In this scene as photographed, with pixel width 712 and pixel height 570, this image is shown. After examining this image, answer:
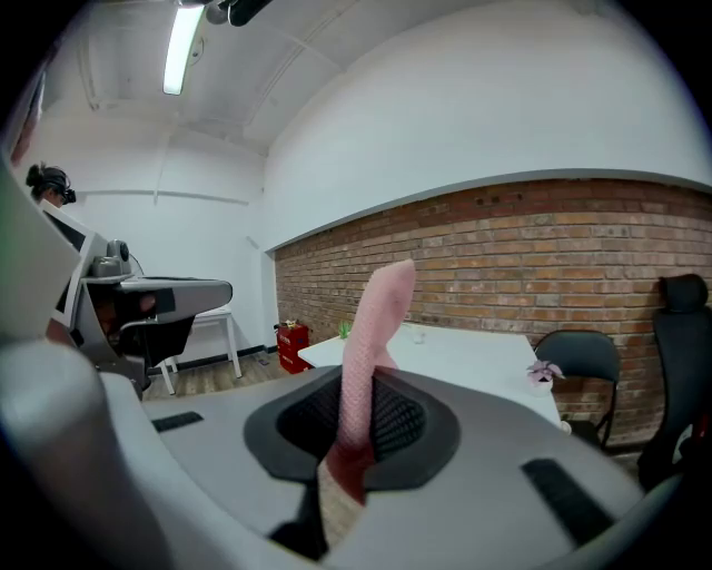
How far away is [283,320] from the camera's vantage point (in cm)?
209.3

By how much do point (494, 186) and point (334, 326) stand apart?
55.75 inches

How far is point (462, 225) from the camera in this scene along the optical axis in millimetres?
721

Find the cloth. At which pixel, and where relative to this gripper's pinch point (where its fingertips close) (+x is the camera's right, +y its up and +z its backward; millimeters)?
[373, 327], offset (16, 26, 9)

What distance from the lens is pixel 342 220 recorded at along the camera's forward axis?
44.61 inches

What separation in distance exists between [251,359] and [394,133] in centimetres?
269.4

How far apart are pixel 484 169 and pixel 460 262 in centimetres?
43.0

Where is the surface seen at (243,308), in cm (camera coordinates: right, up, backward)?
(-152.7, -36.7, -198.3)

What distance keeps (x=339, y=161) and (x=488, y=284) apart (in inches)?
46.88

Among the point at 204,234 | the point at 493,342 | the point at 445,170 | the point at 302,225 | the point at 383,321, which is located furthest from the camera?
the point at 204,234

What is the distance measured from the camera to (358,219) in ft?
3.783

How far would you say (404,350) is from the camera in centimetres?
59.7

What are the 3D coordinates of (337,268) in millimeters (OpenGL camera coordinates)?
(-156, 101, -1326)

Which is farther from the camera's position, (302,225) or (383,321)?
(302,225)

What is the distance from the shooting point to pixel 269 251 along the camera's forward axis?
201.9 cm

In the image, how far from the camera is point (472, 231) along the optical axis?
69.2 cm

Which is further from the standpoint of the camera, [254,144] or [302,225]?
[254,144]

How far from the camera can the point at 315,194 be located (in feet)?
4.081
